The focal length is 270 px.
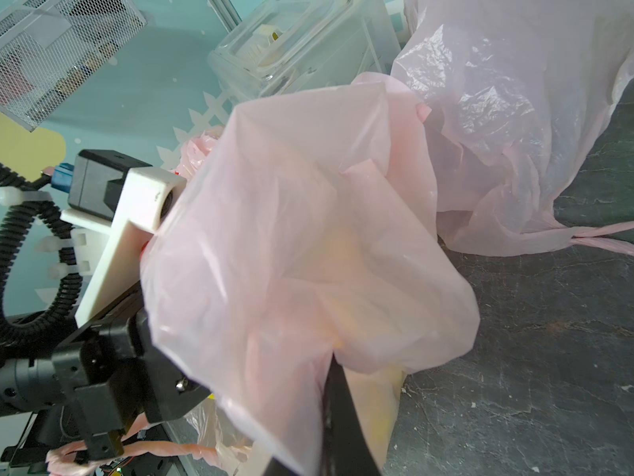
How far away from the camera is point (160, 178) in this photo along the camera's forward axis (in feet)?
0.470

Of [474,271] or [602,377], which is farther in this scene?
[474,271]

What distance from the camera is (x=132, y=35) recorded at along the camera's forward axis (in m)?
0.453

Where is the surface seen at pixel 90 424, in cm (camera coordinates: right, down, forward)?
(-11.9, 9.1, 14.3)

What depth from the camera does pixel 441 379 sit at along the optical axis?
278 millimetres

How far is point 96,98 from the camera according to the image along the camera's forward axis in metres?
0.545

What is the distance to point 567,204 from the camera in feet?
0.980

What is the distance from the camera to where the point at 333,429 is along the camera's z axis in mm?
66

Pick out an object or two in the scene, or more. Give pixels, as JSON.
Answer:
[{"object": "bag", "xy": [295, 246]}]

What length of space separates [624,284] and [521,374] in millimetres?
123

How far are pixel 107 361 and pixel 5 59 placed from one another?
1.565ft

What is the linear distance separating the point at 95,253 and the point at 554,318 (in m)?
0.375

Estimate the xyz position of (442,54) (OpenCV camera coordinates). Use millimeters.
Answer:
(113, -153, 233)

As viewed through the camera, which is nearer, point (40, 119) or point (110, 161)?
point (110, 161)

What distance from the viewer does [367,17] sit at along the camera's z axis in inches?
12.29

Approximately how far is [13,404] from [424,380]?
0.323 metres

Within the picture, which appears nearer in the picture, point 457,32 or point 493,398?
point 457,32

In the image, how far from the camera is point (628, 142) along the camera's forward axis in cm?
29.9
